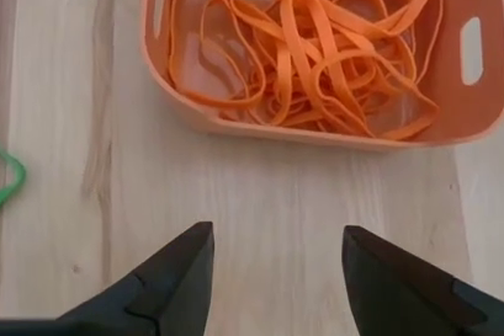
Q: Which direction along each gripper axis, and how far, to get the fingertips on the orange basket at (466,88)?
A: Right by 3.7 in; up by 1.0 in; forward by 3.7 in.
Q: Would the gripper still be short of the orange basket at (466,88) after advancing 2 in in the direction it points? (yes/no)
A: Yes.
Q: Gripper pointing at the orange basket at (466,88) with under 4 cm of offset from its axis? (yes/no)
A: No.
